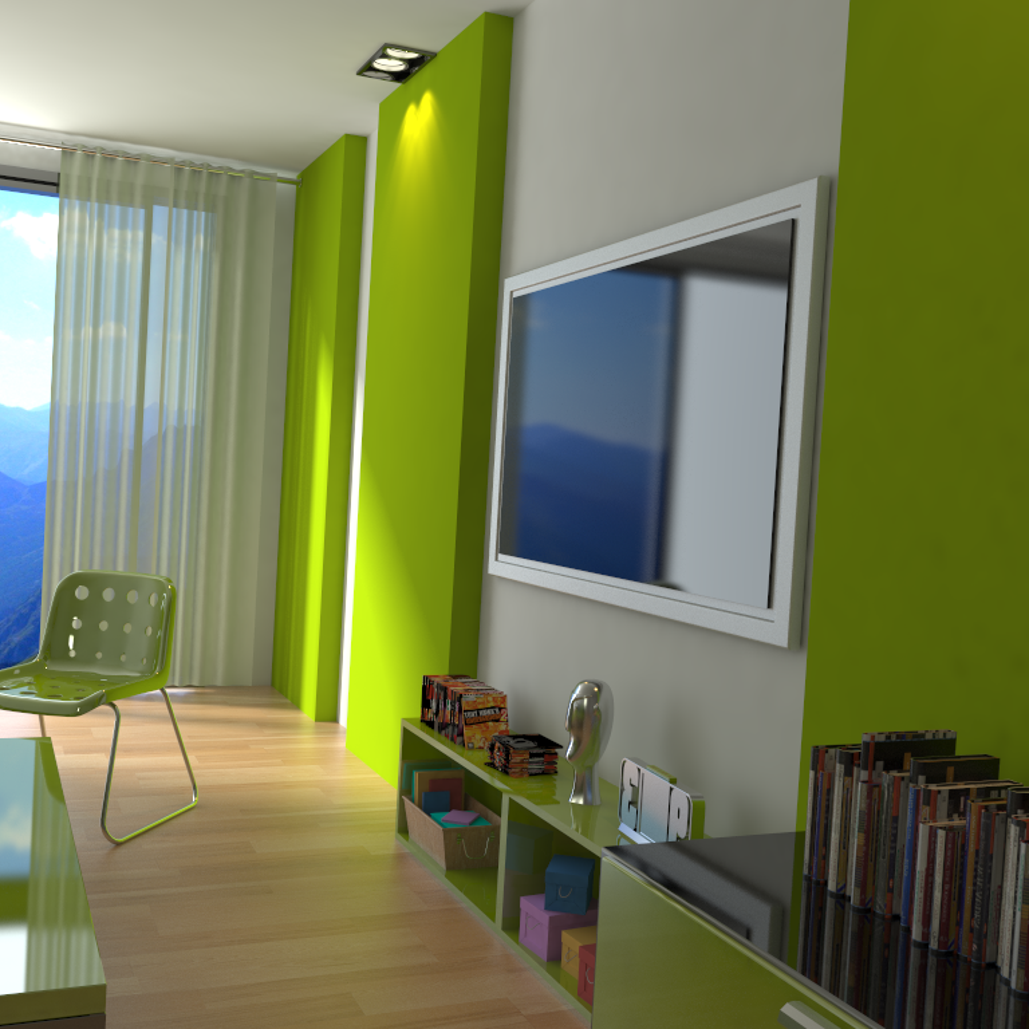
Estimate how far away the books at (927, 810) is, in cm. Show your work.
Edges: (999, 761), (902, 923)
Real size ≈ 26.0 cm
Size in pixels = √((999 - 902)² + (923 - 761)²) = 189 px
Focal length ≈ 1190 px
Distance = focal length × real size / size in pixels = 1190 × 26.0 / 189 = 163.7 cm
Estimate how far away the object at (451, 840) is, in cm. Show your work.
Edges: (407, 831), (499, 831)
Real size ≈ 27.6 cm
Size in pixels = 499 - 407 = 92 px
Distance = focal length × real size / size in pixels = 1190 × 27.6 / 92 = 357.0 cm
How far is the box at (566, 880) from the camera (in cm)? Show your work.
Edges: (569, 855), (569, 913)
Real size ≈ 14.0 cm
Size in pixels = 913 - 855 = 58 px
Distance = focal length × real size / size in pixels = 1190 × 14.0 / 58 = 287.2 cm
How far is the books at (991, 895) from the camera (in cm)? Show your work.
Edges: (992, 805), (982, 963)
Real size ≈ 20.0 cm
Size in pixels = √((992 - 982)² + (963 - 805)²) = 158 px
Distance = focal length × real size / size in pixels = 1190 × 20.0 / 158 = 150.6 cm
